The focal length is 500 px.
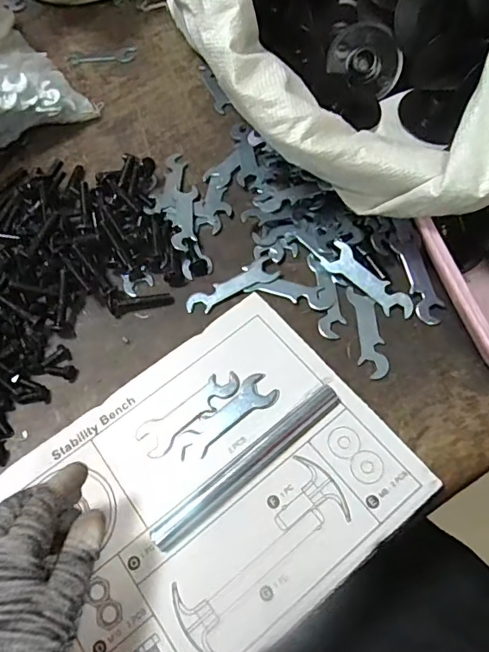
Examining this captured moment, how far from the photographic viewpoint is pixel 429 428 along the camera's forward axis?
399 millimetres

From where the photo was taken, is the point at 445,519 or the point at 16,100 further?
the point at 445,519

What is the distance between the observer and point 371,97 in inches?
19.34

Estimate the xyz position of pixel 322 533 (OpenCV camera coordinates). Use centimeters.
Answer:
(5.6, 14.9, 36.0)

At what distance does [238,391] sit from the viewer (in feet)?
1.36

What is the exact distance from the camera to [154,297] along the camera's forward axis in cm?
48.2

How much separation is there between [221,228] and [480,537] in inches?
35.49

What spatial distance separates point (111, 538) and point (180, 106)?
49.4 centimetres

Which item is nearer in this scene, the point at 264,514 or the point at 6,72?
the point at 264,514

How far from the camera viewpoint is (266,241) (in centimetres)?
49.6

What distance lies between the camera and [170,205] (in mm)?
528

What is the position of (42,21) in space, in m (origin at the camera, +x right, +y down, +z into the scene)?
(-0.295, -0.446, 0.731)

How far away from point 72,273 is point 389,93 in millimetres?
361

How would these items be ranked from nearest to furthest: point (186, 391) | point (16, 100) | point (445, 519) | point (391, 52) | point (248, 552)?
point (248, 552) < point (186, 391) < point (391, 52) < point (16, 100) < point (445, 519)

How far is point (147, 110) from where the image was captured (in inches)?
24.44

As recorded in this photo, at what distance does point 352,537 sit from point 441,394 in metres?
0.14

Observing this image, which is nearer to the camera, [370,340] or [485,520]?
[370,340]

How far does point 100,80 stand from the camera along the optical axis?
25.59 inches

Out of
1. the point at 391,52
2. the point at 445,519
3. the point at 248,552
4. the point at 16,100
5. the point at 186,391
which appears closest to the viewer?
the point at 248,552

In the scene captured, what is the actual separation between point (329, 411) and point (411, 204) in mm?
178

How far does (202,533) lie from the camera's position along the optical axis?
0.37m

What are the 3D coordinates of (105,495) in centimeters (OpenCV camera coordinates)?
(-10.7, 13.0, 38.4)

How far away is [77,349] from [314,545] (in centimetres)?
26.5
